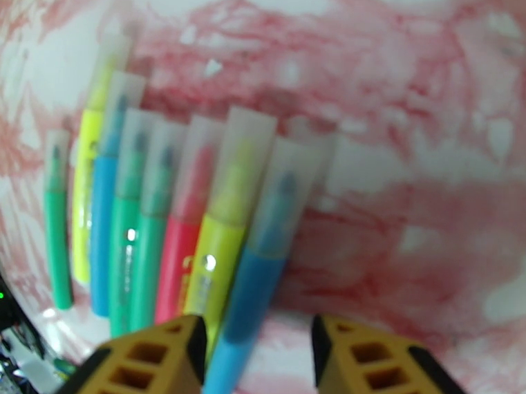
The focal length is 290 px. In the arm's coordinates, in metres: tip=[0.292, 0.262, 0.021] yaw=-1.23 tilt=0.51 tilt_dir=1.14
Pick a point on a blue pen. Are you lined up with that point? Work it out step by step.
Blue pen: pixel (252, 294)
Going straight down, the gripper lands at: (281, 312)
Gap right in the picture ≈ -0.006 m
Gap up in the picture ≈ 0.013 m
Picture right, in the arm's axes = (cos(yaw), sin(yaw)) = (cos(-1.23), sin(-1.23)) = (0.334, -0.942)
Picture up, in the arm's axes = (-sin(yaw), cos(yaw)) = (0.942, 0.334)
Move = gap right · picture right + gap up · picture up = -0.006 · (0.334, -0.942) + 0.013 · (0.942, 0.334) = (0.010, 0.010) m
Goal = tip + move = (0.292, 0.262) + (0.010, 0.010) = (0.302, 0.272) m
Length of the move = √(0.010² + 0.010²) = 0.014 m
Lined up (within 0.02 m)? 0.014 < 0.02, so yes
